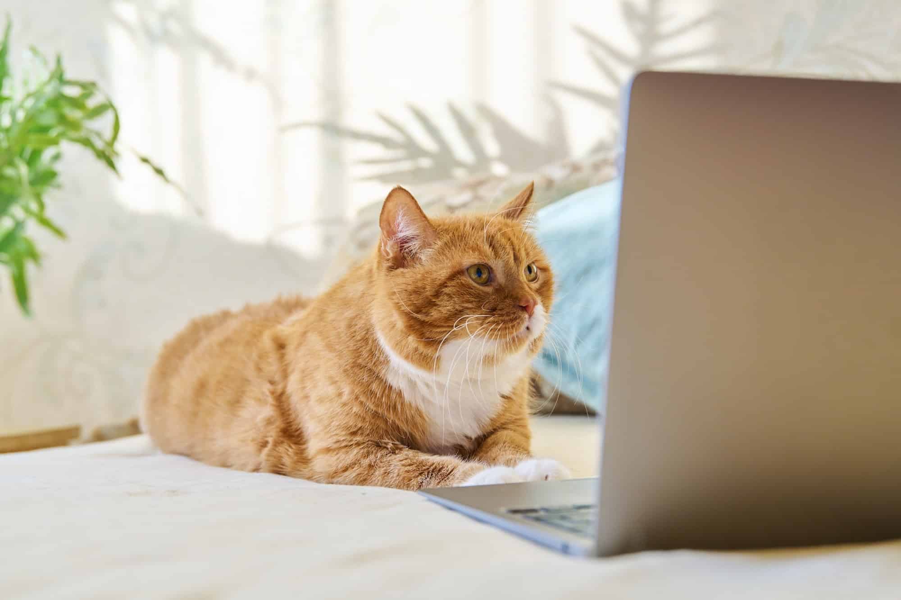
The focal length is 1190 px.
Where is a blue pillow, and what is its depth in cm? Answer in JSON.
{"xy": [579, 290], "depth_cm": 137.5}
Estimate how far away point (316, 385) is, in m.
1.07
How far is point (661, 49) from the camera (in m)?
1.72
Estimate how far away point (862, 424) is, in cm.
72.3
